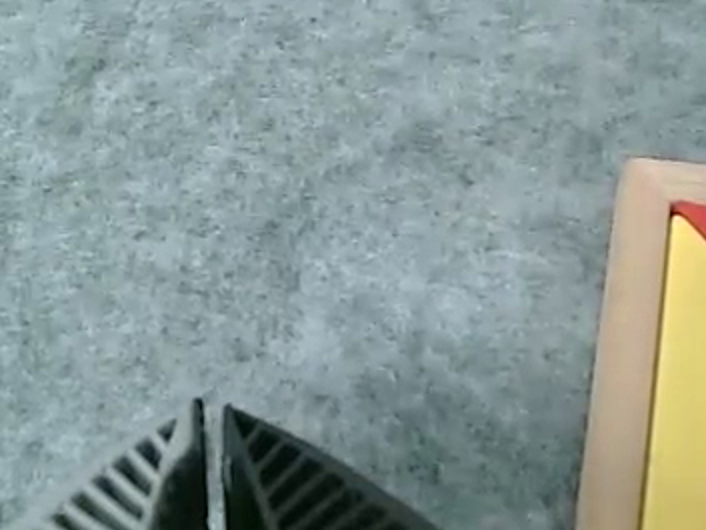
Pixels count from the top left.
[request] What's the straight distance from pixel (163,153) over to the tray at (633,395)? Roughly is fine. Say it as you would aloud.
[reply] twelve centimetres
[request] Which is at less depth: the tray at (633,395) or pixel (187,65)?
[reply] the tray at (633,395)
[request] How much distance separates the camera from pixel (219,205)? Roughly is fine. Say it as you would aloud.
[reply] twenty-one centimetres
